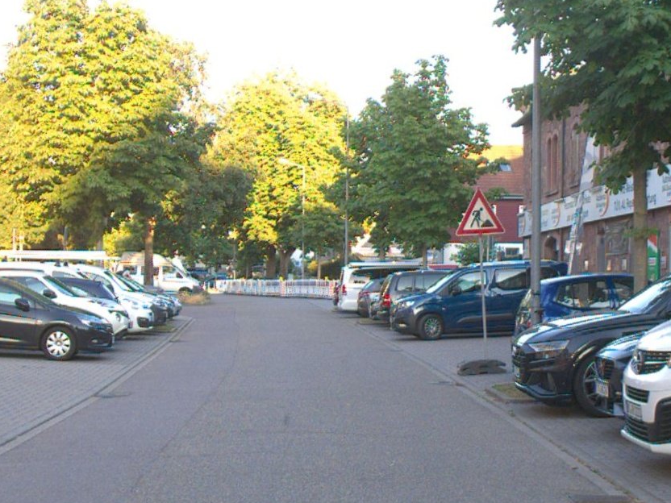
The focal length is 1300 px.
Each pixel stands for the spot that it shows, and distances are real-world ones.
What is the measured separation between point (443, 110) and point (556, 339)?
27870 millimetres

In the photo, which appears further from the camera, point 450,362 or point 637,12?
point 450,362

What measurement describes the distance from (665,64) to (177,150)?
80.1 ft

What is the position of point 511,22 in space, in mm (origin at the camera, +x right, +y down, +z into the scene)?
(2619, -3231, 19335)

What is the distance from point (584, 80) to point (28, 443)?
9.75 m

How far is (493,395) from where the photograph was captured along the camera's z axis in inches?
699

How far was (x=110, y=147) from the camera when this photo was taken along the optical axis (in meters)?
36.1

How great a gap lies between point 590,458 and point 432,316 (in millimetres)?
20823

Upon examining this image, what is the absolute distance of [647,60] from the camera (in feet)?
51.6

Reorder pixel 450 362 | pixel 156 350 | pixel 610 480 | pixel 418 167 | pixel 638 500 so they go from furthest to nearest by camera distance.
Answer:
1. pixel 418 167
2. pixel 156 350
3. pixel 450 362
4. pixel 610 480
5. pixel 638 500

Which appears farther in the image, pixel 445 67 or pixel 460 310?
pixel 445 67

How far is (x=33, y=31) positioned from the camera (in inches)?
1450

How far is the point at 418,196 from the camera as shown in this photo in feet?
138

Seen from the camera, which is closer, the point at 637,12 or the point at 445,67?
the point at 637,12

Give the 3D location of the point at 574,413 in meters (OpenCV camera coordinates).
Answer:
(2.76, 1.79, 14.99)

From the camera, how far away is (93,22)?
37064mm

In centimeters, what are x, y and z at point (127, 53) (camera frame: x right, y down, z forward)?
(-582, -528, 3671)

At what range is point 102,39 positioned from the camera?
37044mm

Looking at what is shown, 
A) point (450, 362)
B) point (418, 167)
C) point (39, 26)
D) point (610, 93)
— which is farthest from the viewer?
point (418, 167)

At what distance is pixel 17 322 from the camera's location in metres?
24.4

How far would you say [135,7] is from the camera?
37360 millimetres

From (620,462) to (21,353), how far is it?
16.5 meters

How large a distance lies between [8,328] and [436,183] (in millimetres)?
21257
